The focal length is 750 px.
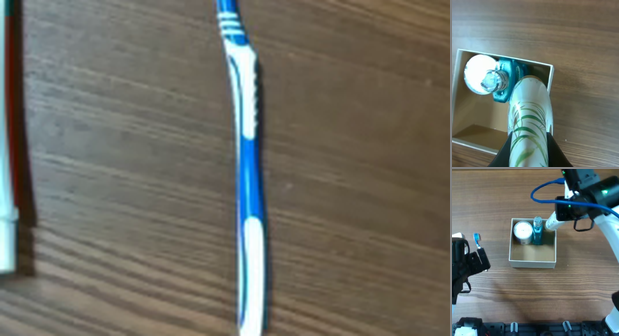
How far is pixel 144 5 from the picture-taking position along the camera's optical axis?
306mm

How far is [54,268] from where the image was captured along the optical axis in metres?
0.290

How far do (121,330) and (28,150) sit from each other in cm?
7.8

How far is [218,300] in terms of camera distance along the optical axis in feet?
0.949

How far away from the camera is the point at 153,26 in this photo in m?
0.305

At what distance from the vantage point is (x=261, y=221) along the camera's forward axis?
28.6 centimetres

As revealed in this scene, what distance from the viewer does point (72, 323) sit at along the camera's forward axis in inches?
11.30

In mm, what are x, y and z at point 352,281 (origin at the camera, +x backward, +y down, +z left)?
(-291, 45, -50)

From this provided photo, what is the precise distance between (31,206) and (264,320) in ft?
0.326

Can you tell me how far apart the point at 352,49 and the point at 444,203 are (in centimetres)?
7.3

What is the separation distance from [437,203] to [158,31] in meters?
0.132

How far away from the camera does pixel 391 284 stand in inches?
11.48

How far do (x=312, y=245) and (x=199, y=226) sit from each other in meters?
0.045

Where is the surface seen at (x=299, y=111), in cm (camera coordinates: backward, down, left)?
(-30.1, -2.2, -3.0)

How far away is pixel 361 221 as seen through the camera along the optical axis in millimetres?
295

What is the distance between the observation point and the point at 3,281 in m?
0.289

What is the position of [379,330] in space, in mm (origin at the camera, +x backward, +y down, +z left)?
(-289, 64, -61)
